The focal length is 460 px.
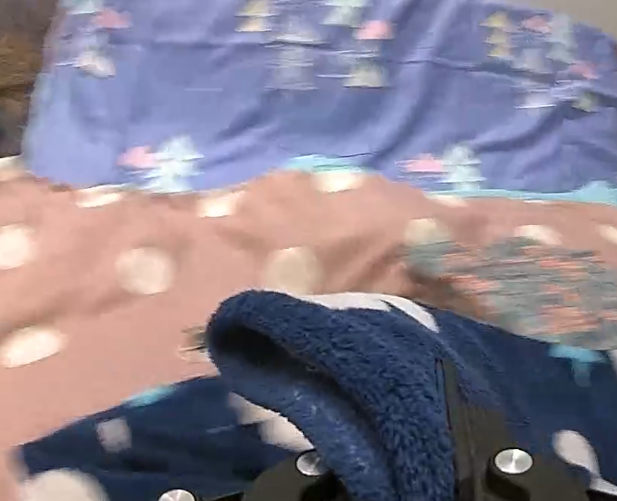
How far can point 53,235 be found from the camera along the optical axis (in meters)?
0.55

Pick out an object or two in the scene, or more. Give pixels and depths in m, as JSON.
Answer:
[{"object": "navy fleece garment", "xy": [376, 430], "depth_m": 0.079}, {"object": "patterned folded cloth", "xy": [541, 286], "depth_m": 0.432}, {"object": "lilac printed pillowcase", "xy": [331, 84], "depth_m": 0.929}]

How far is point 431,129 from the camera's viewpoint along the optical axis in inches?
38.21

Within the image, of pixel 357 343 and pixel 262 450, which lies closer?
pixel 357 343

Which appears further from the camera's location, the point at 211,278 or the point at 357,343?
the point at 211,278

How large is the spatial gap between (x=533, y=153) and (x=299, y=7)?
2.082 feet

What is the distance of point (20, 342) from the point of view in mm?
406

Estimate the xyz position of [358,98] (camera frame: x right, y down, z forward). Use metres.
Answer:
(0.097, -0.322, 0.940)

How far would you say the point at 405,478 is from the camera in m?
0.07

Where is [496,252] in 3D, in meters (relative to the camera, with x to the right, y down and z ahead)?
(0.224, 0.002, 0.524)

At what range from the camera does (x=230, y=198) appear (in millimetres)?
698

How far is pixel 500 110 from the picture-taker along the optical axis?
989mm

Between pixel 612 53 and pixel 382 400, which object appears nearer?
pixel 382 400

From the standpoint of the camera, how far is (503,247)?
0.54 meters

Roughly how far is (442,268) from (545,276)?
0.389 ft

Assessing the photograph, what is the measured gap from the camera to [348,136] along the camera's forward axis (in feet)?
3.10

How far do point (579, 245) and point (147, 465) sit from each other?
0.69 m

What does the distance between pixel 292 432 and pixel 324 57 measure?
826 millimetres
